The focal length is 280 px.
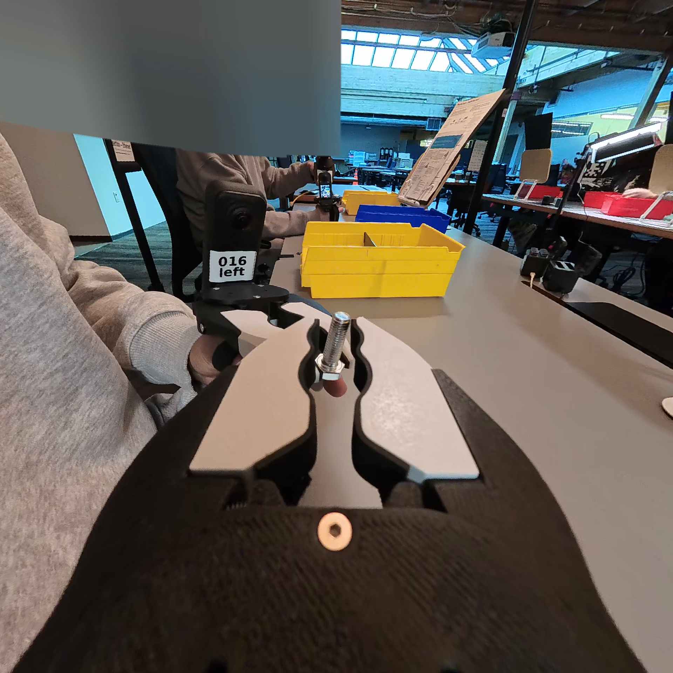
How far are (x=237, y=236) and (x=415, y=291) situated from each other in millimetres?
396

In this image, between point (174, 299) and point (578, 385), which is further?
point (578, 385)

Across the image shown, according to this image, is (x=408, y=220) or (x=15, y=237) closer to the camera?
(x=15, y=237)

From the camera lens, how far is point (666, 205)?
62.30 inches

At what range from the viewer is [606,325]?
488 mm

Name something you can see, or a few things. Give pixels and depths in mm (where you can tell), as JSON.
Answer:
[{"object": "blue bin", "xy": [400, 215]}, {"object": "bolt", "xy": [337, 338], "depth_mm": 146}, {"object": "nut", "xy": [327, 365], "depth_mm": 156}, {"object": "yellow bin", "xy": [379, 271], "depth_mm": 510}]

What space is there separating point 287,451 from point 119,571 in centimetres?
3.4

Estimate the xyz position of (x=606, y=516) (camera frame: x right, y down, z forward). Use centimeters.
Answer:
(21.0, 14.0, 22.0)

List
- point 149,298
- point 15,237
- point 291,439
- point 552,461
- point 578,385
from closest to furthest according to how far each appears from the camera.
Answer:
point 291,439, point 15,237, point 552,461, point 149,298, point 578,385

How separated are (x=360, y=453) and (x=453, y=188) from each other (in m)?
4.42

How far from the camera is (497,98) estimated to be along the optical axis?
1005 millimetres

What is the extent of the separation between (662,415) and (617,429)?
73 millimetres

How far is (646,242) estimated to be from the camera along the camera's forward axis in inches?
58.82

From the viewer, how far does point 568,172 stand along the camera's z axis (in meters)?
2.75

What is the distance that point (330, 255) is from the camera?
0.48 metres

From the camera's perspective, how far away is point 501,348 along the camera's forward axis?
41.8 cm

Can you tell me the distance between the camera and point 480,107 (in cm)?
106.6

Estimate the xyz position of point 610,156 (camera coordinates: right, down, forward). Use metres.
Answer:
(1.600, -1.053, 1.652)
